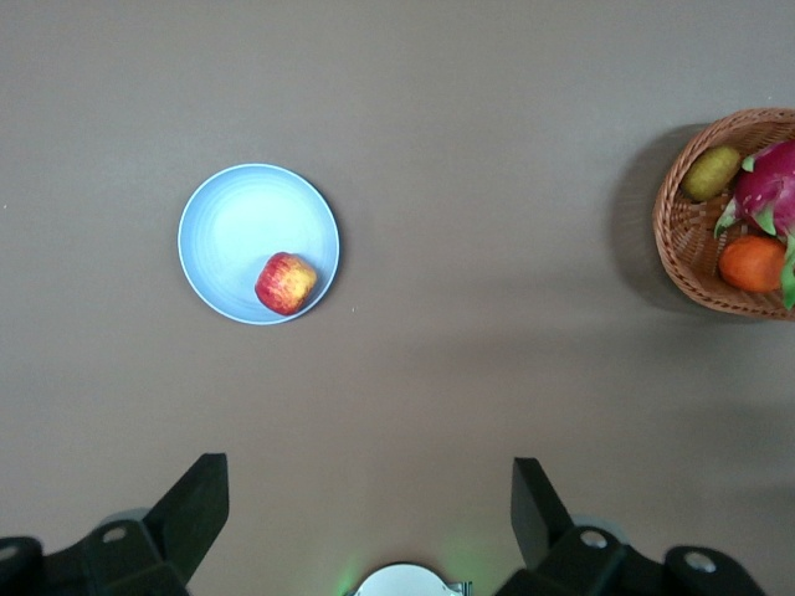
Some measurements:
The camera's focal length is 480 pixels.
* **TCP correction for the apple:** 0.123 m to the left, then 0.052 m up
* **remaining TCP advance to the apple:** 0.399 m
